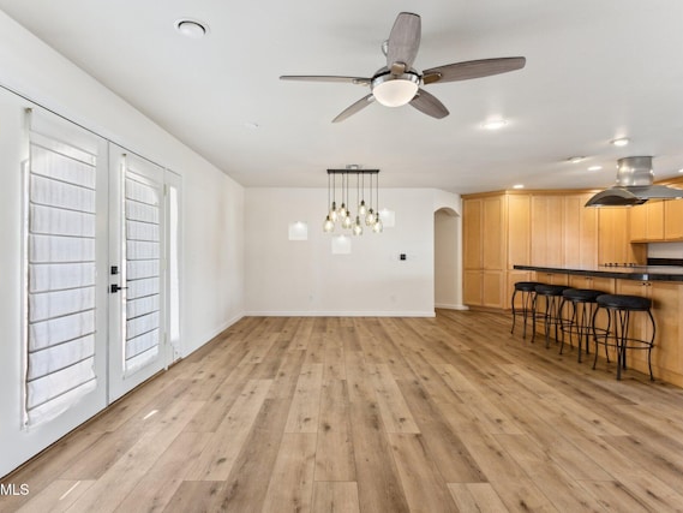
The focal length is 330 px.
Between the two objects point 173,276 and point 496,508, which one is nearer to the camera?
point 496,508

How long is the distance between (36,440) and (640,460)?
3.75 metres

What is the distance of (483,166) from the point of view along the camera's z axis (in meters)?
5.25

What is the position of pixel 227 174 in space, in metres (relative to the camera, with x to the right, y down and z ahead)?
(-1.97, -1.40, 5.59)

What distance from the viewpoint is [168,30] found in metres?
1.93

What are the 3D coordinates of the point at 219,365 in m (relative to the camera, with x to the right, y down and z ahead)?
(-1.41, 1.25, 3.73)

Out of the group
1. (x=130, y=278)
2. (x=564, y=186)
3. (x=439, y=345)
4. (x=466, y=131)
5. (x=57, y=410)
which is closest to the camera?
(x=57, y=410)

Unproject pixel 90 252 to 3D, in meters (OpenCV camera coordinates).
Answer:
(-1.90, -0.03, 2.41)

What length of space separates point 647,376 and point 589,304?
3.34ft

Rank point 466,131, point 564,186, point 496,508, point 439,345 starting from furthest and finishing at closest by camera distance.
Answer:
point 564,186 > point 439,345 > point 466,131 > point 496,508

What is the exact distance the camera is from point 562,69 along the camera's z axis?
246 centimetres

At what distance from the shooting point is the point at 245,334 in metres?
5.21

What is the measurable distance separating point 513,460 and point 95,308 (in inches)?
122

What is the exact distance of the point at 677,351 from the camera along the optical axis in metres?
3.37

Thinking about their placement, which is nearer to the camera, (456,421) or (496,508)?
(496,508)

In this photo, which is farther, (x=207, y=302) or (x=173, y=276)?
(x=207, y=302)

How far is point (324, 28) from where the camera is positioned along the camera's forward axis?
1948mm

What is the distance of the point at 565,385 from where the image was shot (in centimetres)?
333

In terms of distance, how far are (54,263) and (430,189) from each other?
20.5 feet

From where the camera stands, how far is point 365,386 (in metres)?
3.19

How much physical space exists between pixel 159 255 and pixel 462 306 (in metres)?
6.42

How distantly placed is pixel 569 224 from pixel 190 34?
758 cm

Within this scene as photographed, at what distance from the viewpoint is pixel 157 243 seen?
3.39 meters
